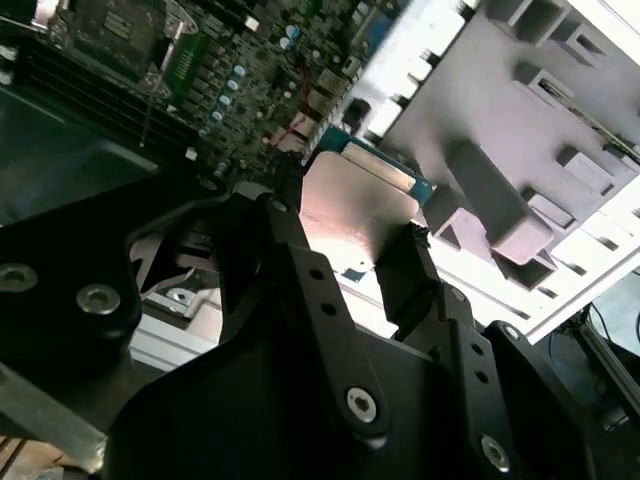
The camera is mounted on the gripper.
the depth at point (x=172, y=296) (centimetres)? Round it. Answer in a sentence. The camera depth at point (x=172, y=296) is 24 centimetres.
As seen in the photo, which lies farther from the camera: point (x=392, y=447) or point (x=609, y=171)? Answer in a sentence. Of point (x=392, y=447) and point (x=609, y=171), the one sitting further away is point (x=609, y=171).
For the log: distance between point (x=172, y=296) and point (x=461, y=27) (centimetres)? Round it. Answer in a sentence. The actual distance between point (x=172, y=296) and point (x=461, y=27) is close to 29 centimetres.
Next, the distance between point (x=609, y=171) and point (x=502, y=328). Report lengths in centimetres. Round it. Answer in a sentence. As the crow flies, point (x=609, y=171) to point (x=502, y=328) is 34 centimetres.
